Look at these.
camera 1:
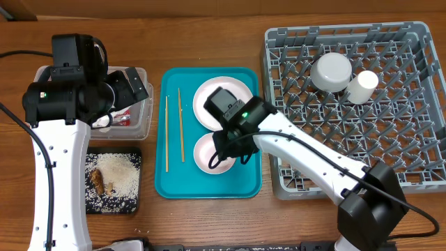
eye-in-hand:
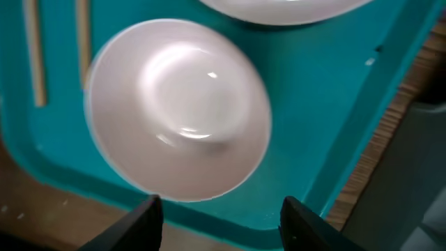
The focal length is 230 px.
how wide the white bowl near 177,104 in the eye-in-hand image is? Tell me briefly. 119 millimetres or so.
